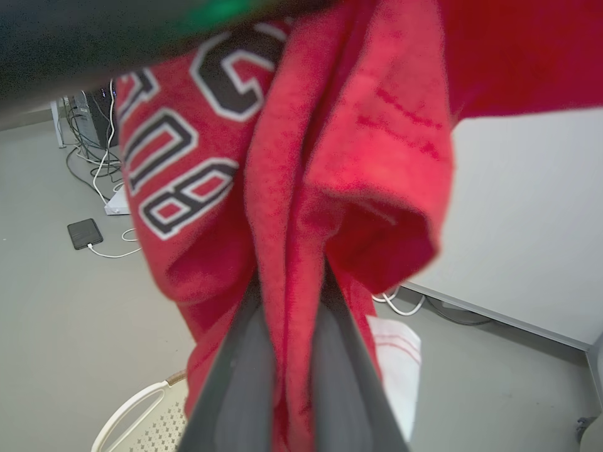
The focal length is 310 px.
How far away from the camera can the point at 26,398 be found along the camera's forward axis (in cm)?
53.3

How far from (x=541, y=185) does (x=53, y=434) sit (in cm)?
91.8

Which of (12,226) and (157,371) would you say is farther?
(12,226)

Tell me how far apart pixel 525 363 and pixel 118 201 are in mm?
1301

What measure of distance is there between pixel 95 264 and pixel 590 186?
112.4 centimetres

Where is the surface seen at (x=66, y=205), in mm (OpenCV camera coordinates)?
(-888, -77, 1123)

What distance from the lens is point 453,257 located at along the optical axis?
0.646 meters

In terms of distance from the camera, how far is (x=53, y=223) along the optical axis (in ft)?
3.359

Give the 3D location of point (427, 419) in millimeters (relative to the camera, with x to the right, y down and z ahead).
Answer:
(222, 343, 540)

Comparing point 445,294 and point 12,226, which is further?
point 12,226

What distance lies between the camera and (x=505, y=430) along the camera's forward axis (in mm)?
524

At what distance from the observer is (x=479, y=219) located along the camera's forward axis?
585mm

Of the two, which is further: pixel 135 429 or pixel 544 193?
pixel 544 193

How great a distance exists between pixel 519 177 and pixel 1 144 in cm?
242.2

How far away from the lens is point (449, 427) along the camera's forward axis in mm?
529

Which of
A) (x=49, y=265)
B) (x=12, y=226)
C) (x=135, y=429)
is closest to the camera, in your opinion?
(x=135, y=429)

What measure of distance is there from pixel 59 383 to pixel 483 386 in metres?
0.822

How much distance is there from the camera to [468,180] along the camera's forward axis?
563 mm

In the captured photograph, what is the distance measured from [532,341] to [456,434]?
31.9 centimetres

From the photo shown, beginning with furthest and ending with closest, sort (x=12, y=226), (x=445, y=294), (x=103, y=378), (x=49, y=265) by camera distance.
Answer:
(x=12, y=226) → (x=49, y=265) → (x=445, y=294) → (x=103, y=378)

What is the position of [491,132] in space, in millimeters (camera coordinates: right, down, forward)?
(317, -156, 512)

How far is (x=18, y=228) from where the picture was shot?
99.7 centimetres

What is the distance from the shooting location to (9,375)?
0.569 metres
